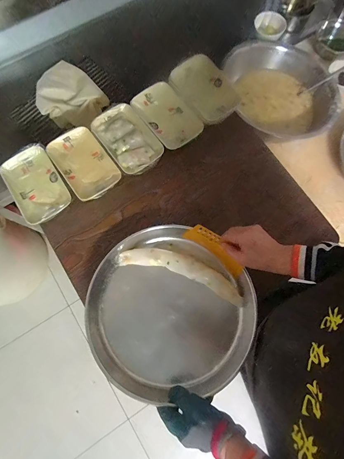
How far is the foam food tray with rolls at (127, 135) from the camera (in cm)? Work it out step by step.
Opposite edges: (105, 110), (150, 168)
Physical size ≈ 18.3 cm
Size in the image = √((150 - 105)² + (168 - 110)²) = 73 px
Focal length ≈ 240 px
Distance from the camera = focal length × physical size / size in the image = 240 × 18.3 / 73 = 60.2 cm
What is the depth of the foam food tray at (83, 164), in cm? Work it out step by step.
Opposite edges: (62, 134), (103, 194)
Physical size ≈ 18.1 cm
Size in the image = √((103 - 62)² + (194 - 134)²) = 73 px
Distance from the camera = focal length × physical size / size in the image = 240 × 18.1 / 73 = 59.5 cm
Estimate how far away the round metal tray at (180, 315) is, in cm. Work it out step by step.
Opposite edges: (163, 225), (163, 406)
Physical size ≈ 38.4 cm
Size in the image = 406 - 225 = 181 px
Distance from the camera = focal length × physical size / size in the image = 240 × 38.4 / 181 = 50.9 cm
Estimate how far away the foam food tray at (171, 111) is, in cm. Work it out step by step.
Opposite edges: (146, 88), (190, 141)
Physical size ≈ 18.2 cm
Size in the image = √((190 - 146)² + (141 - 88)²) = 69 px
Distance from the camera = focal length × physical size / size in the image = 240 × 18.2 / 69 = 63.3 cm
